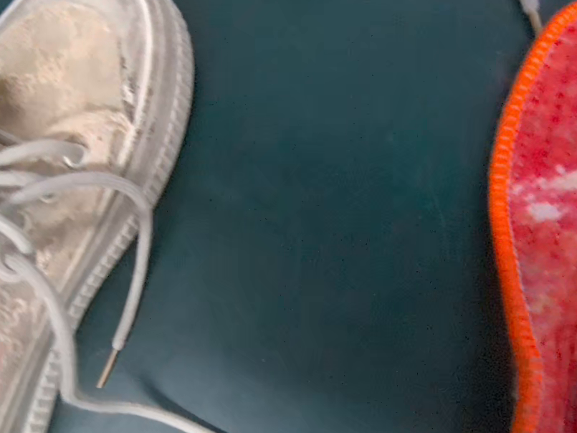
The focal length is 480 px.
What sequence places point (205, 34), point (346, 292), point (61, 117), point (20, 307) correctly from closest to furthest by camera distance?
1. point (20, 307)
2. point (61, 117)
3. point (346, 292)
4. point (205, 34)

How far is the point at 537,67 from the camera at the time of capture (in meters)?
0.242

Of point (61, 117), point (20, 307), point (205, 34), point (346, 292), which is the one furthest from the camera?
point (205, 34)

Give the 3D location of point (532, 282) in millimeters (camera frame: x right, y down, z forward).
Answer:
(86, 25, 214)

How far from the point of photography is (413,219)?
0.233 meters

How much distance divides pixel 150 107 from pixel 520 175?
0.150 metres

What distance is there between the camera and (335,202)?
232 mm

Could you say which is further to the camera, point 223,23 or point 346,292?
point 223,23

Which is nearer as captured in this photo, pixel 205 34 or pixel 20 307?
pixel 20 307

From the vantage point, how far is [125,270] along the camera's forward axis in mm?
216

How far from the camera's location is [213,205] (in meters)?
0.227

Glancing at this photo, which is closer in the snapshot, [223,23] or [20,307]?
[20,307]

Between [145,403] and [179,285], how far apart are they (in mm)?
53

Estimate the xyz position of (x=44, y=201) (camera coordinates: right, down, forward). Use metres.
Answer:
(-0.092, -0.006, 0.167)

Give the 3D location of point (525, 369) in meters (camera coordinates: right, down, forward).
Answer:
(0.082, 0.053, 0.205)

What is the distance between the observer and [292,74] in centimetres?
24.3

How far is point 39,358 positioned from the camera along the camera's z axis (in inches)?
6.52

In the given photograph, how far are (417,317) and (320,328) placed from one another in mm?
39

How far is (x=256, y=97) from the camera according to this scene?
0.240 meters

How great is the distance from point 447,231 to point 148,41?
0.479 ft

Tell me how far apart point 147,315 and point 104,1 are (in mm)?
130

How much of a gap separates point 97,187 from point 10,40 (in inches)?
3.12

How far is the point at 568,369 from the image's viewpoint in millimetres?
209
